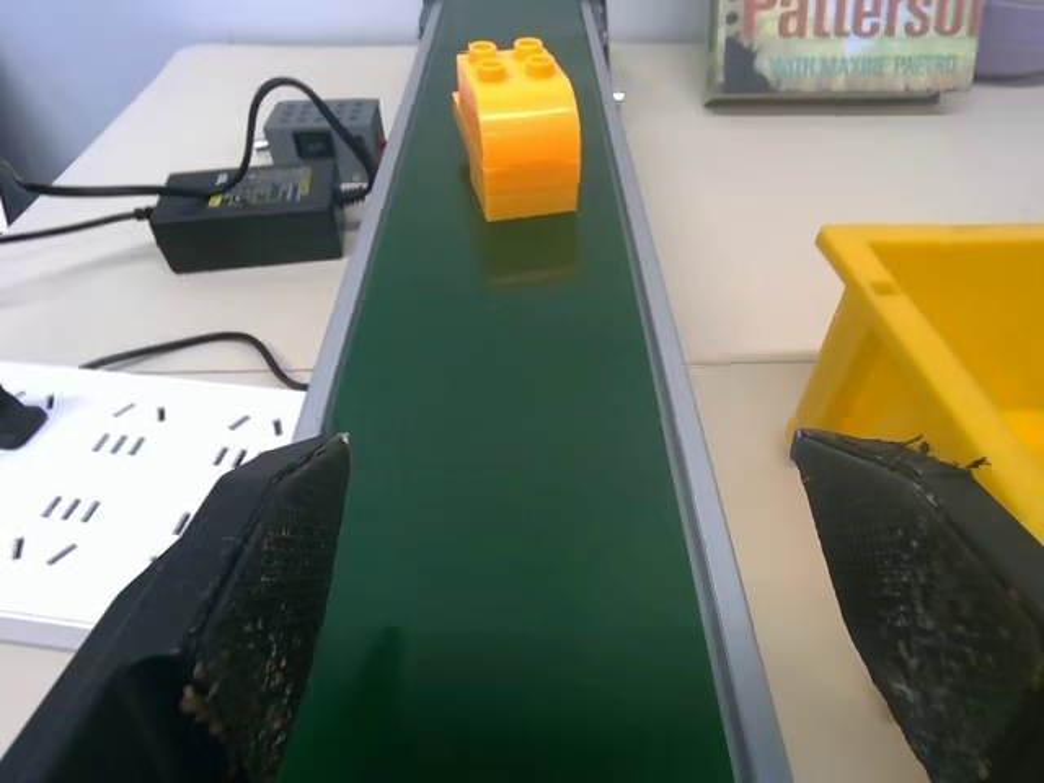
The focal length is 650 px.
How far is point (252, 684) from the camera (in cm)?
6.5
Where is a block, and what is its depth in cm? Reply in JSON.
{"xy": [517, 106], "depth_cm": 20.4}
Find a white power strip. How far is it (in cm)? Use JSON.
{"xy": [98, 508], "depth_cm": 19.7}
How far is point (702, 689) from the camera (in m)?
0.112
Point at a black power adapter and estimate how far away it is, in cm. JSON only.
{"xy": [250, 234], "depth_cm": 32.0}
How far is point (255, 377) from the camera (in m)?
0.272
